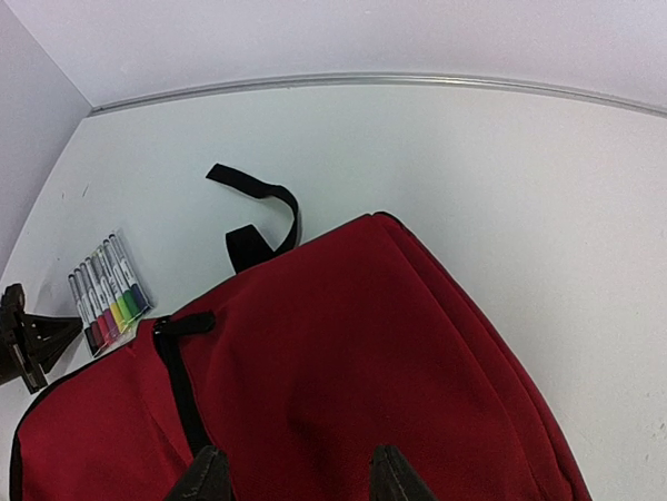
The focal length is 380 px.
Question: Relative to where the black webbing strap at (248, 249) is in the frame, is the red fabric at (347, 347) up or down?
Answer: Down

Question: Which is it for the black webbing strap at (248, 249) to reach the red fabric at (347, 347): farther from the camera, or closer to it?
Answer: Closer

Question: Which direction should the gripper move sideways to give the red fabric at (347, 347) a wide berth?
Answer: Left

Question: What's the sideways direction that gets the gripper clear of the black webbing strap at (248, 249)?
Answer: Right

